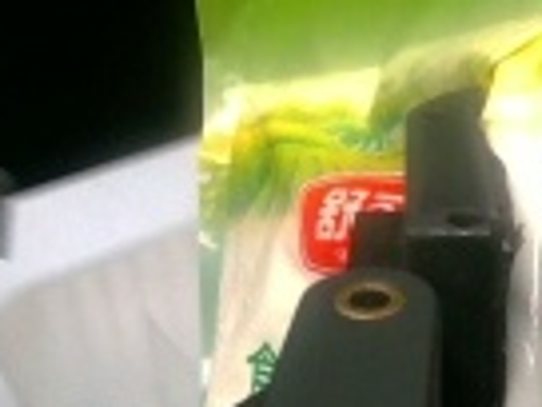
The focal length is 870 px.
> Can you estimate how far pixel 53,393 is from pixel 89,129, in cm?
100.7 cm.
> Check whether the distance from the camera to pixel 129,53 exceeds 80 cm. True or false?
True.
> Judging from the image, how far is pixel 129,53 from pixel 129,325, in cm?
99.8 cm.
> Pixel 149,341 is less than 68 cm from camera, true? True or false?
True.
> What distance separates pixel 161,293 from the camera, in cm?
41.6 cm.
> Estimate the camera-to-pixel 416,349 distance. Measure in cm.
6.5 cm.
